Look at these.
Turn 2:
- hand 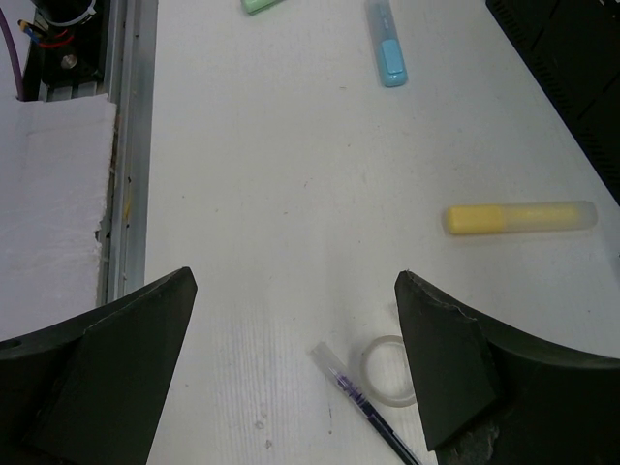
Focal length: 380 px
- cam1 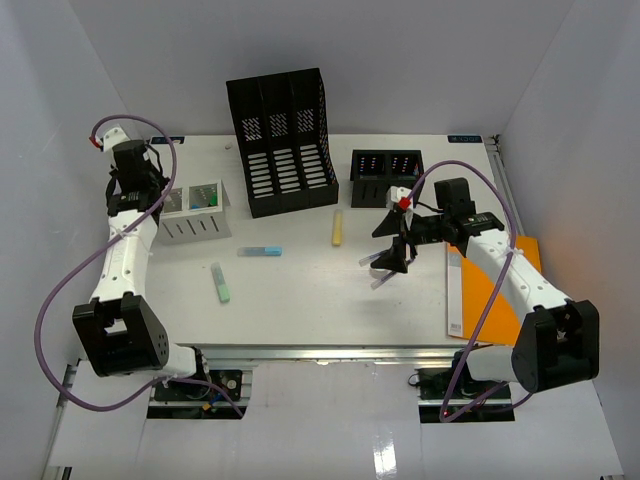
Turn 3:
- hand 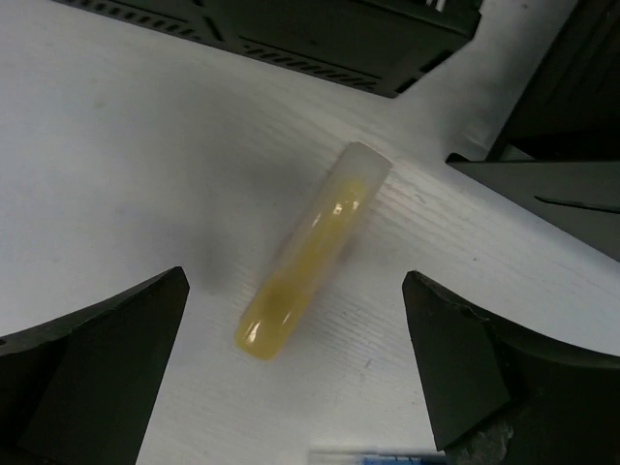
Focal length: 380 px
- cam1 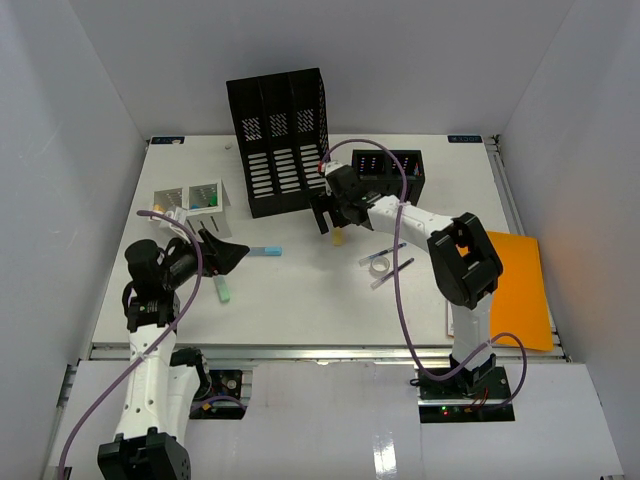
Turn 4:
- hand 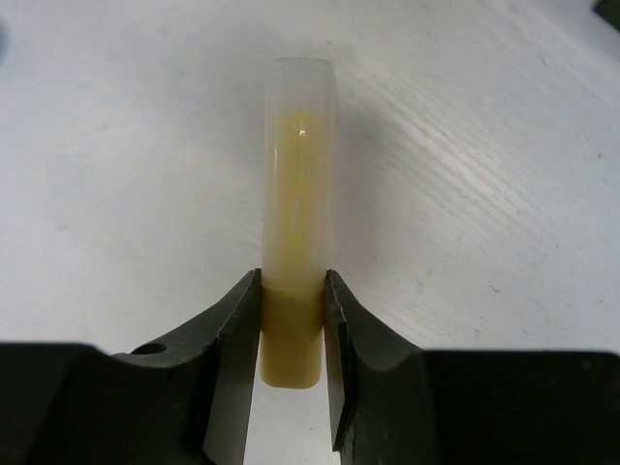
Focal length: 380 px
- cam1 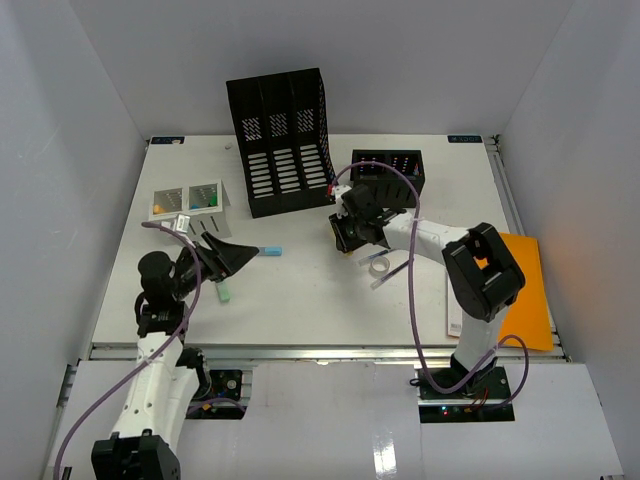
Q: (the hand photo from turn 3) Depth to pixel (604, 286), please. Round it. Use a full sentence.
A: Looking through the camera, pixel (604, 286) is about 20 centimeters away.
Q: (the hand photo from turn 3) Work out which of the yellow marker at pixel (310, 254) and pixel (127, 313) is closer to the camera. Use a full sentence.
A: In the comparison between the yellow marker at pixel (310, 254) and pixel (127, 313), the closer to the camera is pixel (127, 313).
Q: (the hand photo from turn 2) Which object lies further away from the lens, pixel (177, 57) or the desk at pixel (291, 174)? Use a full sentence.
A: From the camera's viewpoint, the farther of pixel (177, 57) and the desk at pixel (291, 174) is pixel (177, 57).
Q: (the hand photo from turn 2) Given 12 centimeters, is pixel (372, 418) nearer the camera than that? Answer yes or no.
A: No
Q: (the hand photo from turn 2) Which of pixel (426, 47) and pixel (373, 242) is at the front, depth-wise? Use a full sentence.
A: The nearer to the camera, of pixel (426, 47) and pixel (373, 242), is pixel (373, 242).
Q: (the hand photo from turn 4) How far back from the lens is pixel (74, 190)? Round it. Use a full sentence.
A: Pixel (74, 190) appears at a camera distance of 18 centimeters.
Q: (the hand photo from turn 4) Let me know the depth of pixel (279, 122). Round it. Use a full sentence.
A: The estimated depth of pixel (279, 122) from the camera is 13 centimeters.
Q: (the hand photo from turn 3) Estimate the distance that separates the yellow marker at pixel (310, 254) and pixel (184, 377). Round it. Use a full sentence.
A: The segment joining the yellow marker at pixel (310, 254) and pixel (184, 377) has a length of 10 centimeters.
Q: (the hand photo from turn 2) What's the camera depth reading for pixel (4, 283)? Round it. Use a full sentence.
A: The distance from the camera to pixel (4, 283) is 36 centimeters.
